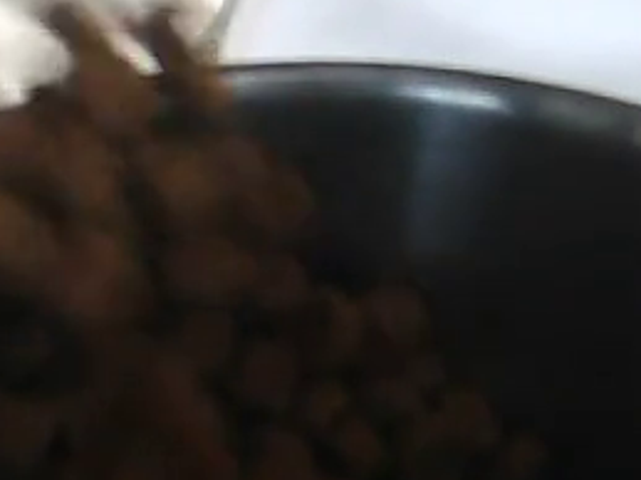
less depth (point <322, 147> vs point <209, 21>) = point <322, 147>
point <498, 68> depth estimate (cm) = 50.5
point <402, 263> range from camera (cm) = 11.8
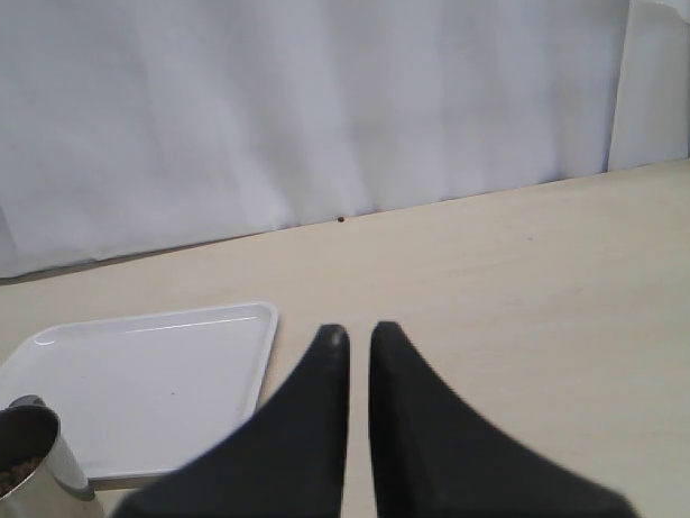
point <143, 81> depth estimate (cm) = 58.8
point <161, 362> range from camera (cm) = 49.7
